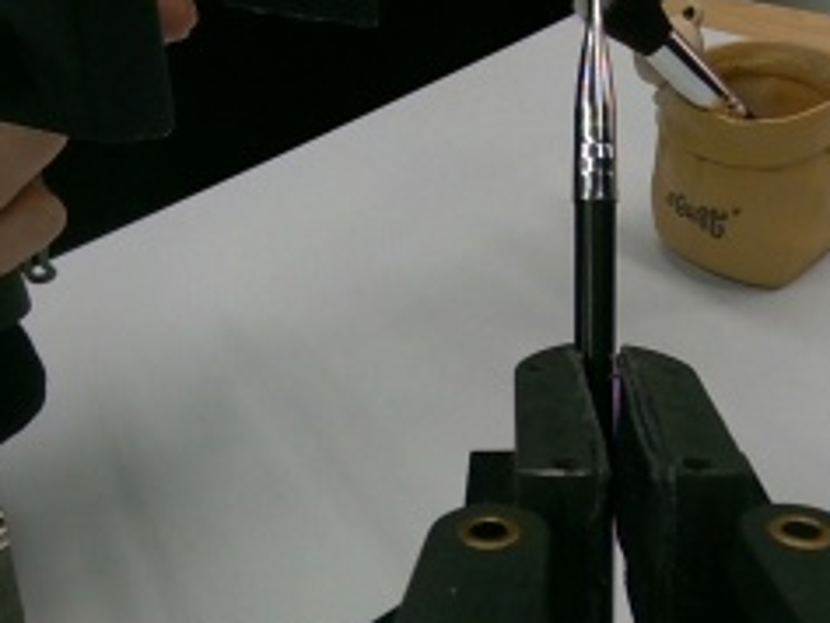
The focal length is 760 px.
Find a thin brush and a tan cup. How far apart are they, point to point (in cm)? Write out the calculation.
Thin brush: pixel (639, 22), depth ≈ 25.6 cm
Tan cup: pixel (751, 176), depth ≈ 28.8 cm
Difference in the image plane ≈ 6.5 cm
Depth difference = 28.8 - 25.6 = 3.2 cm
Total distance = sqrt(difference in the image plane^2 + depth difference^2) = sqrt(6.5^2 + 3.2^2) = 7.2 cm
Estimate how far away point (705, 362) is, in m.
0.296
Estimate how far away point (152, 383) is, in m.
0.357
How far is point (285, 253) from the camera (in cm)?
42.1
